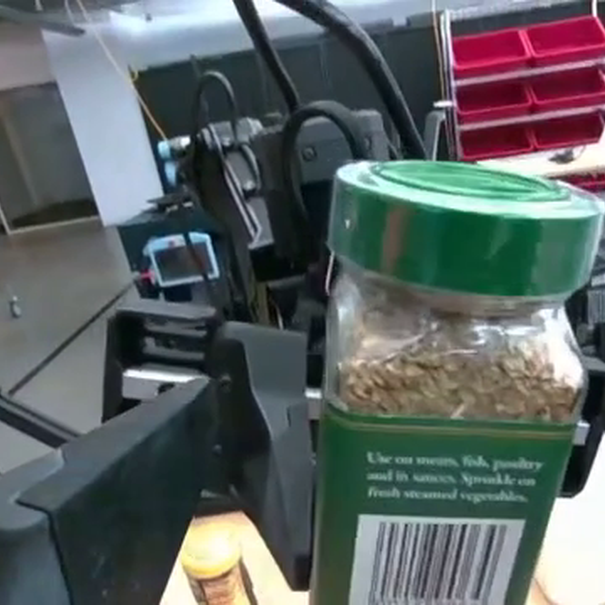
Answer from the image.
Prompt: the depth at the yellow-lidded jar at <212, 547>?
[1] 0.833 m
[2] 2.898 m
[3] 1.554 m
[4] 0.447 m
Response: 4

Prompt: the depth at the green-lidded spice jar at <466, 241>?
[1] 0.042 m
[2] 0.073 m
[3] 0.127 m
[4] 0.220 m
Response: 2

Prompt: Is the gripper more to the left than the yellow-lidded jar at <212, 547> is?
[1] No
[2] Yes
Response: 1

Prompt: Vertically, in the tool's frame, how far is it from the tool tip's line to the yellow-lidded jar at <212, 547>?
[1] down: 0.288 m
[2] up: 0.288 m
Response: 1

Prompt: Gripper-to-green-lidded spice jar at <466, 241> alignment offset, please.
[1] right: 0.004 m, up: 0.038 m
[2] right: 0.004 m, down: 0.038 m
Response: 1

